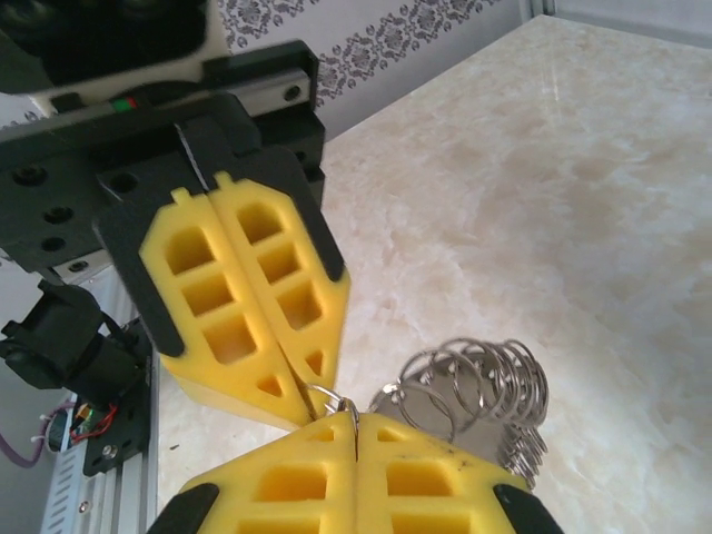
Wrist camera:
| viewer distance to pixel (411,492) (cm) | 7.2 |
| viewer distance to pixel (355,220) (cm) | 52.8 |
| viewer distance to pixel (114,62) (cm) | 9.6 |
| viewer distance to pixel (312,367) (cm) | 11.1 |
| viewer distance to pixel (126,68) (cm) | 10.1 |
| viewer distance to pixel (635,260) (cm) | 34.4 |
